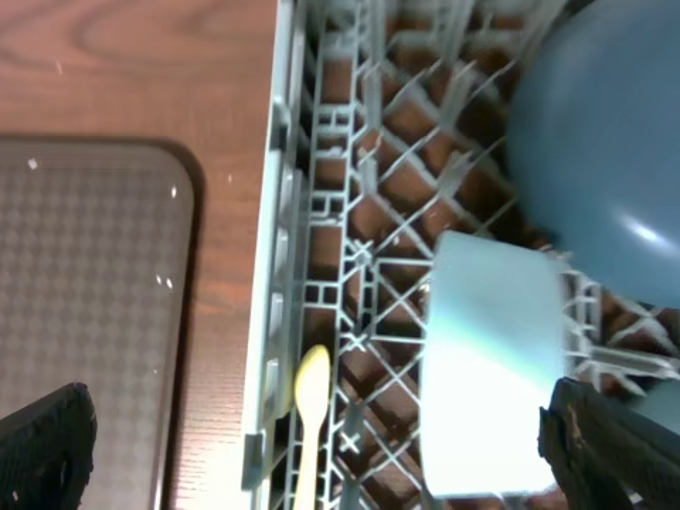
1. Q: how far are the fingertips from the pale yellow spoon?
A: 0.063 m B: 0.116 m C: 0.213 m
C
